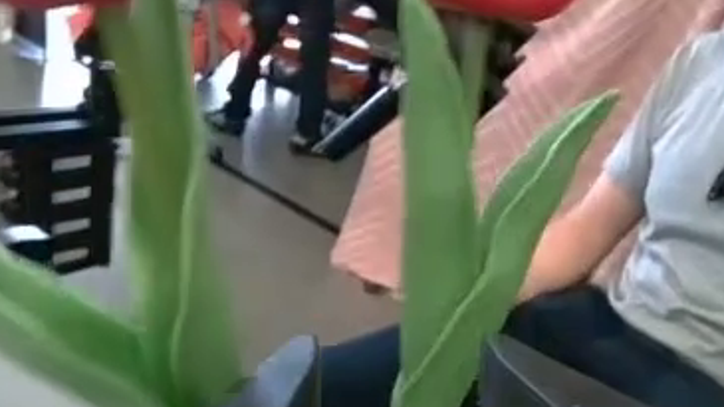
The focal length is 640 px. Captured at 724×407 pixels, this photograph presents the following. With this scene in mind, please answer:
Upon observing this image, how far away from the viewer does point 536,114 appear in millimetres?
1776

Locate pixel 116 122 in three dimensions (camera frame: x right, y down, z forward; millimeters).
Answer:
(-305, -100, 797)

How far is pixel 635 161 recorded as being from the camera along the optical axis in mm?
787

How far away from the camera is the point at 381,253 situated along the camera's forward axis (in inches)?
88.01

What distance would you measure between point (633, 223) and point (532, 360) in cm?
77.7

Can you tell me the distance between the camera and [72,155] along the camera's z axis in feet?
2.478

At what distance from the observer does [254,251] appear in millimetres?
2303

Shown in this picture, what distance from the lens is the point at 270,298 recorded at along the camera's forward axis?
6.721 feet

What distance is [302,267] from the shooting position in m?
2.267

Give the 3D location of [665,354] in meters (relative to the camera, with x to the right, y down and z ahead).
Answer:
(0.335, 0.167, 0.706)

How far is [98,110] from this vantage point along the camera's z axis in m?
0.791

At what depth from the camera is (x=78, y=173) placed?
769 millimetres

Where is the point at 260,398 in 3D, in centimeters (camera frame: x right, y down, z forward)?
(-1.3, 2.4, 7.8)

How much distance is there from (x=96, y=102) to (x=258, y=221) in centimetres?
174.7
